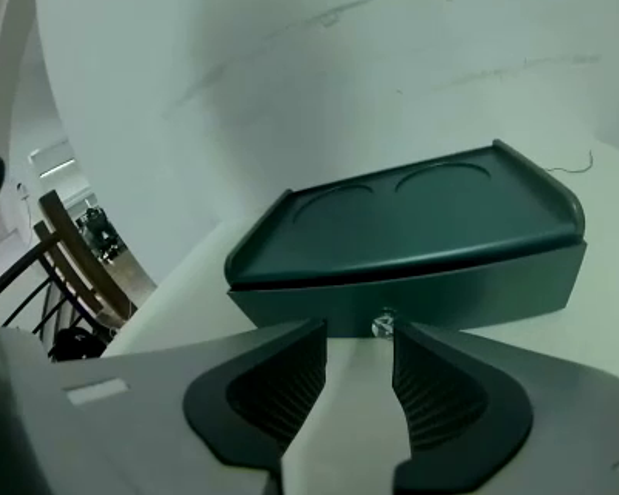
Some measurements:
What's the depth to the box seen at (412, 232)? Roughly is fine.
140 millimetres
Tell me how much more distant point (156, 93) is than point (400, 225). Roughly is fine.
257 millimetres
For point (382, 384) and point (539, 171), which is farther from the camera?
point (382, 384)
What is the distance between the camera and point (189, 151)? Roughly is fine.
474 millimetres
What's the z-distance of point (153, 113) from the camera? Roughly is fine.
441 millimetres
What distance is point (366, 128) from the camera at? Roughly is fine.
327 millimetres
